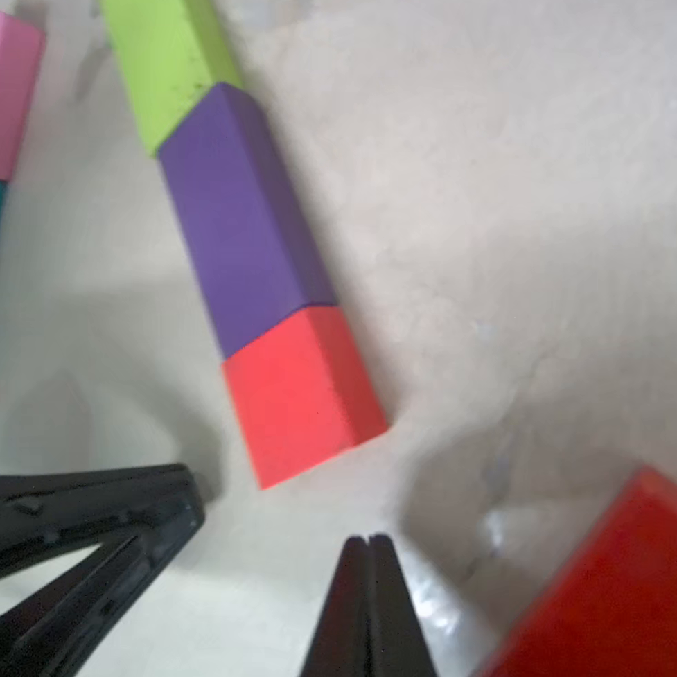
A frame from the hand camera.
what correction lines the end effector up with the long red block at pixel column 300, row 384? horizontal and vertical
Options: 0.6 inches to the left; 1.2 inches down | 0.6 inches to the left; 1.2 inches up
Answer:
0.6 inches to the left; 1.2 inches up
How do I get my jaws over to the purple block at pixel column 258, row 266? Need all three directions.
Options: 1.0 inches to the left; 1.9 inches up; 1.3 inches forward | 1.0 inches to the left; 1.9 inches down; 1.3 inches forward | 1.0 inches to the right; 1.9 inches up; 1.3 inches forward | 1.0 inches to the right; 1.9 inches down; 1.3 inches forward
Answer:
1.0 inches to the left; 1.9 inches up; 1.3 inches forward
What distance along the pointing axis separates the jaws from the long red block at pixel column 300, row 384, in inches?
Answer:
0.7 inches
